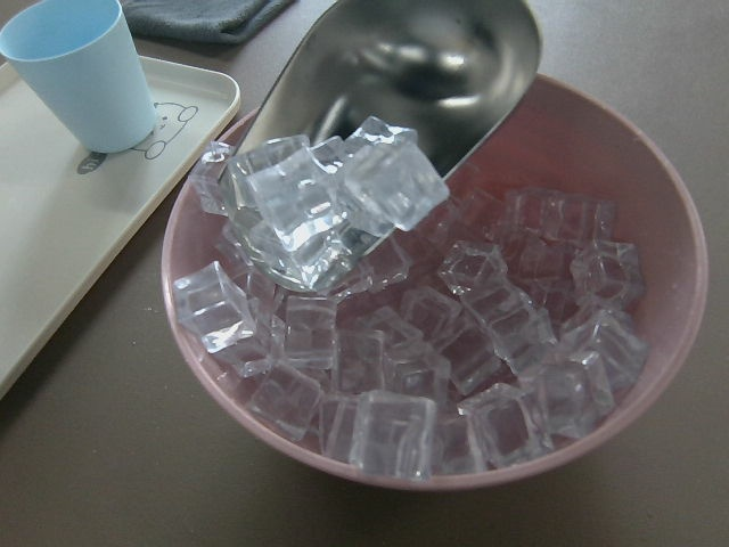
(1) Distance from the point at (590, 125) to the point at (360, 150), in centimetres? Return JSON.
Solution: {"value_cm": 11.5}
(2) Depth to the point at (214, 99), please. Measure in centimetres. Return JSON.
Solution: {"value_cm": 40.3}
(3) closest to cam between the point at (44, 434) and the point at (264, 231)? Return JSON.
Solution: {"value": "point at (264, 231)"}
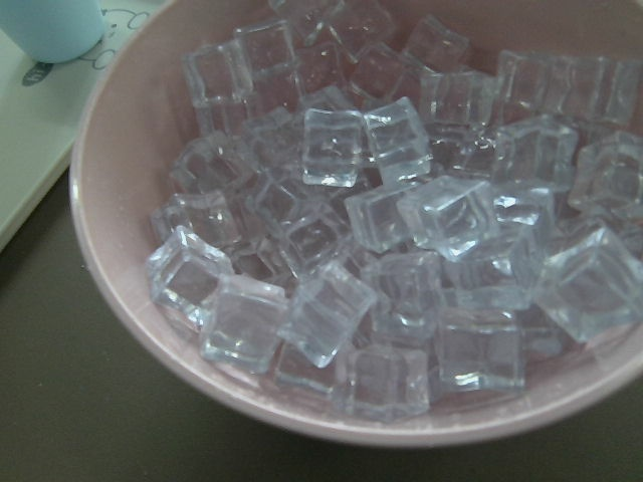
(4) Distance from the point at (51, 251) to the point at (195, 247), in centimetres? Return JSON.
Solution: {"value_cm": 13.9}
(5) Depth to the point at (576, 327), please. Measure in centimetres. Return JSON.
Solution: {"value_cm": 13.8}
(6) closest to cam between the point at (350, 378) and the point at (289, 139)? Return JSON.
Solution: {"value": "point at (350, 378)"}
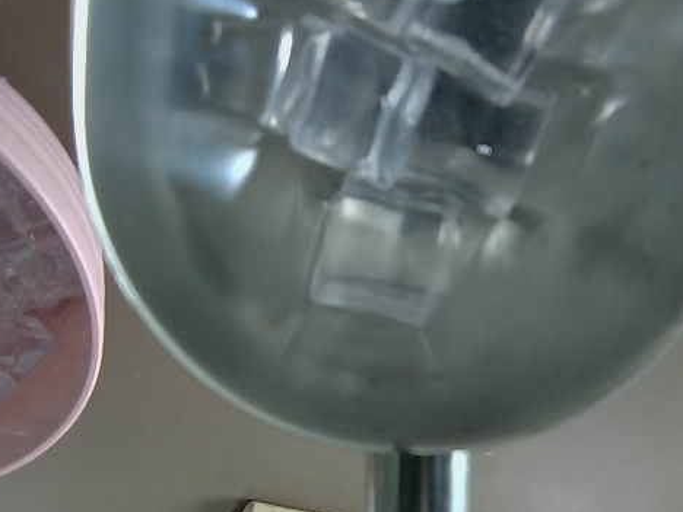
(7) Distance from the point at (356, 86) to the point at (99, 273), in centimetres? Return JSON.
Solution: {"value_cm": 15.5}
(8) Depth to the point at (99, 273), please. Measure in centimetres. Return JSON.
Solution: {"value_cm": 25.0}
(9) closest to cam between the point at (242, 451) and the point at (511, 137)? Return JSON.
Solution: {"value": "point at (511, 137)"}
